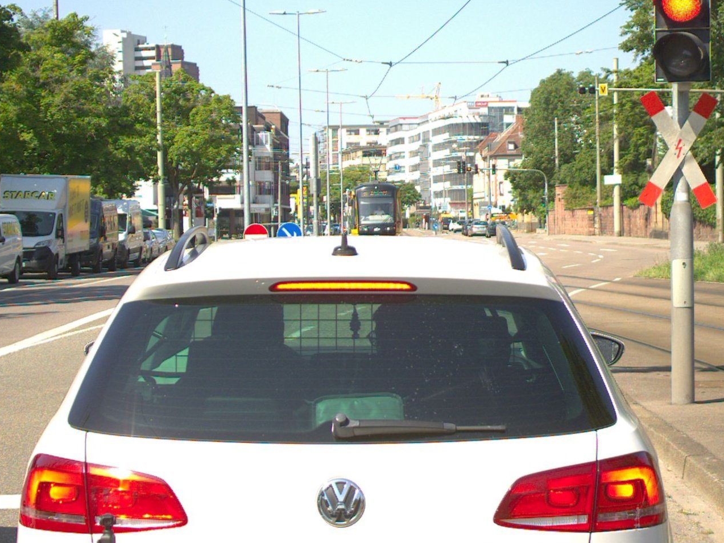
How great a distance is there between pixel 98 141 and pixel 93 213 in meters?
13.3

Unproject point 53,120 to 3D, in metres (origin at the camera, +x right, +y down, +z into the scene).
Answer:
(-10.16, -4.93, 64.28)

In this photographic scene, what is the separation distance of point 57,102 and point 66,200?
26.7 ft

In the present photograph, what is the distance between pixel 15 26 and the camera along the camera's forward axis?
55.9 metres

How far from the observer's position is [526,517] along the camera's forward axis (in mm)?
4461

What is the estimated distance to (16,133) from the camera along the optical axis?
212ft

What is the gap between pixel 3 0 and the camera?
5660 cm

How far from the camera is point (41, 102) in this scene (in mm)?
64128

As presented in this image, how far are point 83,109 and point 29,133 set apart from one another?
80.1 inches

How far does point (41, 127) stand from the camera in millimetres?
65009

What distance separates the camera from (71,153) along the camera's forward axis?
7435 cm

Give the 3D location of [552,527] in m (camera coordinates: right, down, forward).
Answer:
(0.44, 0.59, 4.49)

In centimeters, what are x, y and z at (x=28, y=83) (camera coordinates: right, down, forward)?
(-1078, -605, 6321)

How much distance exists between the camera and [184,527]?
15.0ft

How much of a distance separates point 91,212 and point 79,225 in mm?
1728

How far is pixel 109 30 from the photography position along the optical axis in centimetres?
7241
